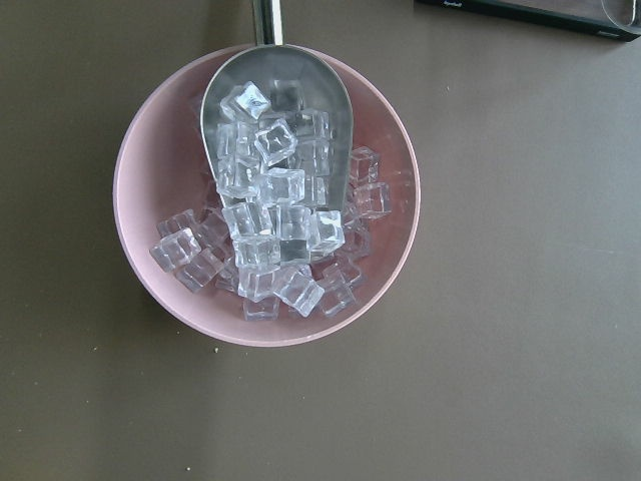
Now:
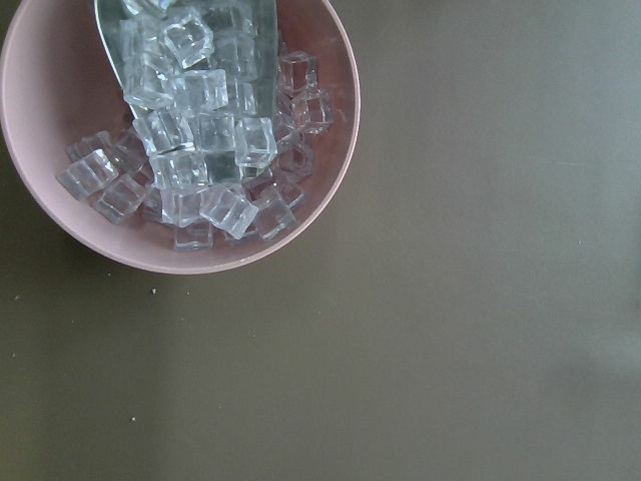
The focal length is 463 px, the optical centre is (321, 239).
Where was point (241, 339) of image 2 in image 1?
[292, 399]
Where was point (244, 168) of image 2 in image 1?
[313, 252]
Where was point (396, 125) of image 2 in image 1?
[444, 209]
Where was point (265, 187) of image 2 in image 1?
[327, 266]
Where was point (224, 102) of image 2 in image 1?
[301, 196]
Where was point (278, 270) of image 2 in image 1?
[330, 336]
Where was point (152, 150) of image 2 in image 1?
[236, 234]
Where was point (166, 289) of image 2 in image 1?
[228, 349]
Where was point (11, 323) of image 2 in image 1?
[88, 371]
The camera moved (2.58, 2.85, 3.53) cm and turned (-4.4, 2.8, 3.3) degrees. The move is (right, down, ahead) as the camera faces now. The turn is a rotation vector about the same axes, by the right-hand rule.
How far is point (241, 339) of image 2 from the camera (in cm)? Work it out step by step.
Match in image 1: (292, 399)
Lens distortion: small
Without the rotation = (292, 399) rotated by (4.4, -2.8, -3.3) degrees = (278, 363)
Parallax in x = 278 - 241 = 37 px
Pixels from centre = 278 - 321 = -43 px
Depth = (focal length * move right - pixels from centre * move ahead) / parallax = (463 * 2.58 - (-43) * 3.53) / 37 = (1194.54 - (-151.79)) / 37 = 1346.33 / 37 = 36.4 cm
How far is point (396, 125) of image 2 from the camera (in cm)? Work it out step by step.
Match in image 1: (444, 209)
Lens distortion: small
Without the rotation = (444, 209) rotated by (4.4, -2.8, -3.3) degrees = (418, 167)
Parallax in y = 167 - 125 = 42 px
Pixels from centre = 167 - 239 = -72 px
Depth = (focal length * move down - pixels from centre * move ahead) / parallax = (463 * 2.85 - (-72) * 3.53) / 42 = (1319.55 - (-254.16)) / 42 = 1573.71 / 42 = 37.5 cm
